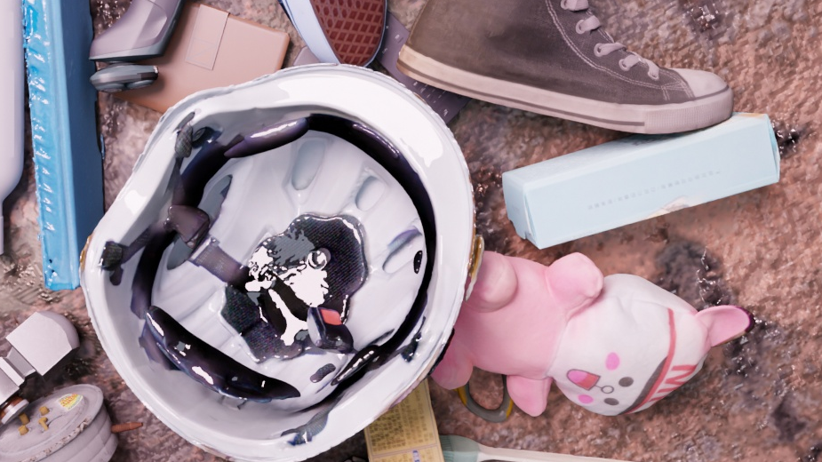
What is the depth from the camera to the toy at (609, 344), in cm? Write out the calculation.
Opposite edges: (486, 252), (738, 336)
Physical size across the view ≈ 19.7 cm
Size in the image = √((738 − 486)² + (336 − 252)²) = 266 px
Focal length ≈ 820 px
Distance = focal length × physical size ÷ size in the image = 820 × 19.7 ÷ 266 = 60.7 cm
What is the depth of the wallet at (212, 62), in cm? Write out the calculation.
Opposite edges: (112, 96), (288, 34)
Physical size across the view ≈ 14.1 cm
Size in the image = √((288 − 112)² + (96 − 34)²) = 187 px
Distance = focal length × physical size ÷ size in the image = 820 × 14.1 ÷ 187 = 61.8 cm
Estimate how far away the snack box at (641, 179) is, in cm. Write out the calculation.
Opposite edges: (506, 214), (776, 139)
Physical size across the view ≈ 20.4 cm
Size in the image = √((776 − 506)² + (214 − 139)²) = 280 px
Distance = focal length × physical size ÷ size in the image = 820 × 20.4 ÷ 280 = 59.7 cm
